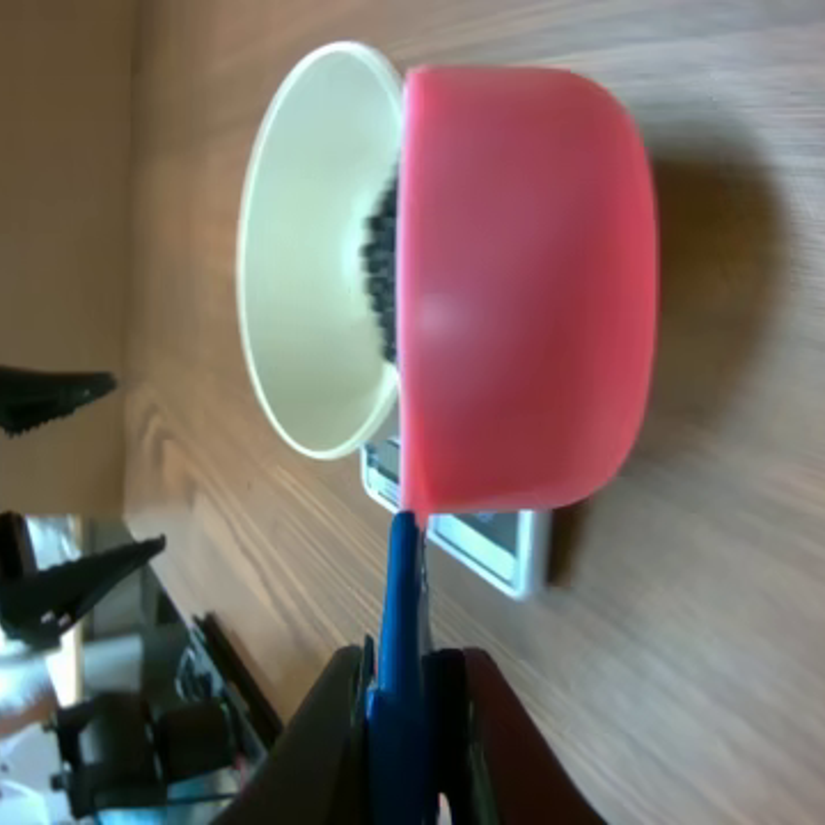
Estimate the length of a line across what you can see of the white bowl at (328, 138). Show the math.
Actual size ≈ 16.9 cm
Edge pixels: (315, 457), (322, 49)
Size in the image = sqrt((322 - 315)^2 + (457 - 49)^2) = 408 px
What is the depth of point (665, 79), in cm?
28.4
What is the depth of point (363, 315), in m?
0.392
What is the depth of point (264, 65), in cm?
60.4
